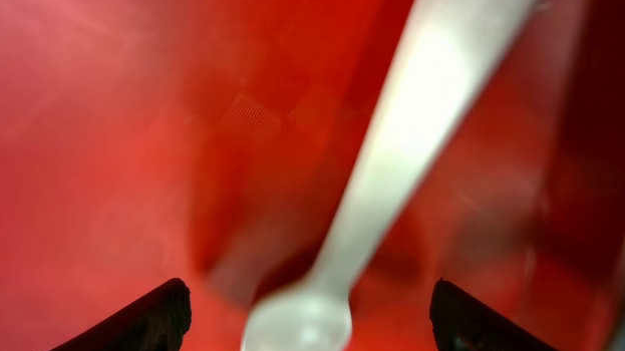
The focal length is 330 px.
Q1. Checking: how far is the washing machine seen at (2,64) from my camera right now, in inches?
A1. I don't see the washing machine anywhere in the frame.

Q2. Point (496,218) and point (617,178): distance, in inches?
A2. 1.2 in

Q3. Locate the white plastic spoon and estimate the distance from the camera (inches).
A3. (393,155), 2.9 in

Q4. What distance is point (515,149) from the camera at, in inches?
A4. I'd estimate 3.3 in.

